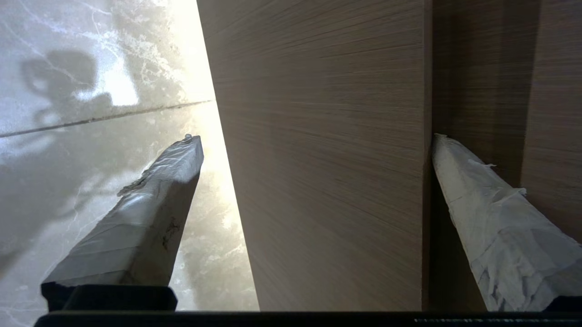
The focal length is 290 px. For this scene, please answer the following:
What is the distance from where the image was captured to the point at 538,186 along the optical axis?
93 mm

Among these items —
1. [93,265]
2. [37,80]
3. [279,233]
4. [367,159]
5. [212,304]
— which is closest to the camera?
[93,265]

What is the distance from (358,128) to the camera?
0.463 ft

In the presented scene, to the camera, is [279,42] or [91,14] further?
[91,14]

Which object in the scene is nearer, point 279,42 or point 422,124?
point 422,124

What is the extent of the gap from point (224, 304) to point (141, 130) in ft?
1.30

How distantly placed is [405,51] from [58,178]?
51.0cm

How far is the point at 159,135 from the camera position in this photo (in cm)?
49.1

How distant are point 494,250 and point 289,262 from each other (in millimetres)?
200

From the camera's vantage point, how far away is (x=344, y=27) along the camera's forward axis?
0.13m

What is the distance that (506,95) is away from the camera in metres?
0.09

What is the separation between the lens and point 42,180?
42.3cm

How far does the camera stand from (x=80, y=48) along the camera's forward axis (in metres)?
0.41

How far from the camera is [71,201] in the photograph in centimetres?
44.6

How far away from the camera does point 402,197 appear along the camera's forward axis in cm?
12.9

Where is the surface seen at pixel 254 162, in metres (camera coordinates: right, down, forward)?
(-0.035, -0.002, 0.268)

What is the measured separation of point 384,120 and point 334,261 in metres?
0.11

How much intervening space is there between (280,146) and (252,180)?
0.08 meters

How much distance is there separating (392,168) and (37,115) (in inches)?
19.35

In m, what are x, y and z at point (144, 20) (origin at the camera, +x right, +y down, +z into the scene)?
(-0.224, -0.220, 0.443)

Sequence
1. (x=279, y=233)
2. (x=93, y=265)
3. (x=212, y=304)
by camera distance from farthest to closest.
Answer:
(x=212, y=304)
(x=279, y=233)
(x=93, y=265)

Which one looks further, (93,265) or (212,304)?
(212,304)

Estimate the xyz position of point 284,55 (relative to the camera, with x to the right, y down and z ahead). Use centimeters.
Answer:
(-0.5, -6.6, 17.8)
